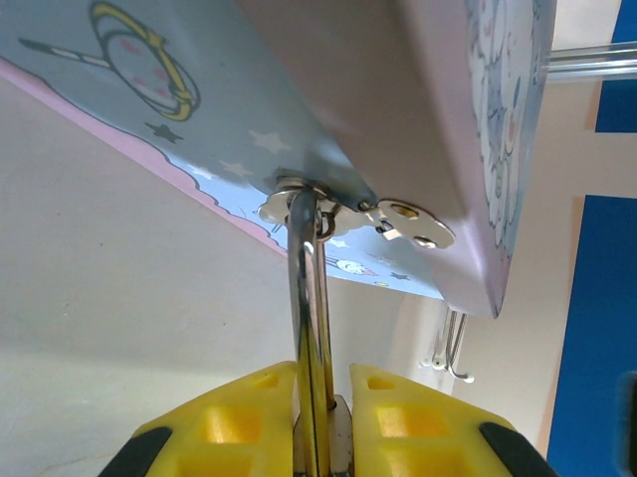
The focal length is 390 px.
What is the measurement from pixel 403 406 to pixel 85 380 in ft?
0.233

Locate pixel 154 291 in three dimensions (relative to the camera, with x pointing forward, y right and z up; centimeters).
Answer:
(10.1, -4.3, -1.4)

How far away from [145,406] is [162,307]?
0.089 feet

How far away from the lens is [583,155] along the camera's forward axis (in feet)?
2.076

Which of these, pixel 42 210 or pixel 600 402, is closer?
pixel 42 210

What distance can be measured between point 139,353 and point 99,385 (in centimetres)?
1.2

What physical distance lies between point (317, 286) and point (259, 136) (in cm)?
2.7

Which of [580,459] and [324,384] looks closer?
[324,384]

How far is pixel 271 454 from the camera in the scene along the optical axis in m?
0.057

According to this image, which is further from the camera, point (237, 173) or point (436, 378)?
point (436, 378)

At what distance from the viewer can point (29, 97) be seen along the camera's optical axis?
0.072 m

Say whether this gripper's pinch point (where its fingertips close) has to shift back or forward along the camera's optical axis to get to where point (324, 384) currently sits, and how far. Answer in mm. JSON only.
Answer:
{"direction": "back", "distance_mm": 22}

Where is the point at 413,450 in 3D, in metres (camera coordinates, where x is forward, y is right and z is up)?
(0.058, 0.014, -0.032)

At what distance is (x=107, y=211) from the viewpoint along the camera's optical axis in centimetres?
8.8

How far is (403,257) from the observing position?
0.100 meters

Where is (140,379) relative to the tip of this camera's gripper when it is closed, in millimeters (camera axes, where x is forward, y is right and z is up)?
(8, -48, -2)

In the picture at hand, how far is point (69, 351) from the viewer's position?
0.277 ft

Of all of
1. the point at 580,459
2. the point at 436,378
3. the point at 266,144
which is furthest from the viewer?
the point at 580,459

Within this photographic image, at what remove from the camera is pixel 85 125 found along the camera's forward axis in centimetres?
7.9

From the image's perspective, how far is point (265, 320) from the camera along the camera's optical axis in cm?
14.4

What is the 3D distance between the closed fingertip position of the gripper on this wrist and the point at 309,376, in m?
0.026

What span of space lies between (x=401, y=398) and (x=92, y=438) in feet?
0.242

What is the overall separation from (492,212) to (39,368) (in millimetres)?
99

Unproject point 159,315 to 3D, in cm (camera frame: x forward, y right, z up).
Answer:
(10.3, -4.2, -2.1)

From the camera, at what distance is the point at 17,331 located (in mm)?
75

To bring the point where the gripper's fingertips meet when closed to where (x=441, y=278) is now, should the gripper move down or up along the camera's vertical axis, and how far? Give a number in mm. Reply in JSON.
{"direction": "up", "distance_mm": 25}

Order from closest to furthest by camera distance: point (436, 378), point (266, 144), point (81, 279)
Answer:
point (266, 144), point (81, 279), point (436, 378)
